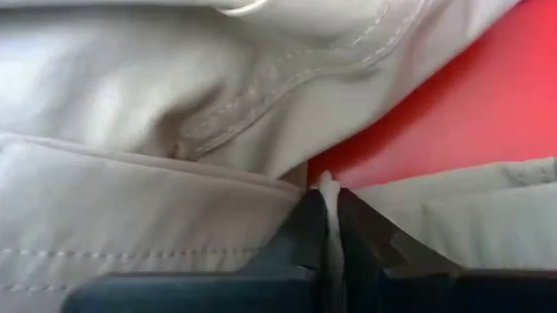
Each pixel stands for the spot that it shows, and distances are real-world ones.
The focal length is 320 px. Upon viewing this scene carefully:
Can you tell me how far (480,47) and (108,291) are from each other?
15.9 centimetres

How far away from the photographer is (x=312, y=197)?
0.10 m

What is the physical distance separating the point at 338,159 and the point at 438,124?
0.04 metres

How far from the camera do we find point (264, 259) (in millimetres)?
62

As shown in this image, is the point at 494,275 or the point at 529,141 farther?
the point at 529,141

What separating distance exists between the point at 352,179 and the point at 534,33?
0.327ft

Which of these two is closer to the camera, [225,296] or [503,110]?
[225,296]

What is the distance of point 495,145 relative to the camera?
126 mm

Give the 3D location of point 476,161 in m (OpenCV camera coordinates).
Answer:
(0.080, 0.002, 0.127)

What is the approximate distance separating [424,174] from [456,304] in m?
0.10

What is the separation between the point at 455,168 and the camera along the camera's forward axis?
12.8 centimetres

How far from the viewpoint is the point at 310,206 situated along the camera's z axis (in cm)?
8.9

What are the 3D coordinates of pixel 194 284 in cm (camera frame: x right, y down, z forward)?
(-0.9, 1.3, 3.4)

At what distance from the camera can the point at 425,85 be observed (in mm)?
139

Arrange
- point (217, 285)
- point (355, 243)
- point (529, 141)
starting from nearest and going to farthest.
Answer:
point (217, 285) < point (355, 243) < point (529, 141)

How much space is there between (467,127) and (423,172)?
0.087 ft

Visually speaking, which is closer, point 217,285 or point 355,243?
point 217,285

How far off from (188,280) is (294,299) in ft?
0.04

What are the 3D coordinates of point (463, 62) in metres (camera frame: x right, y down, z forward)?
(0.081, -0.041, 0.136)

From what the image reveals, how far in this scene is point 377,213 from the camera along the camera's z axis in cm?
8.4

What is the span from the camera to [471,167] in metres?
0.13

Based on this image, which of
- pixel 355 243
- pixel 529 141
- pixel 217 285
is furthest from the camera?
pixel 529 141

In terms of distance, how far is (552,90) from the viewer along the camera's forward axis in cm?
12.4
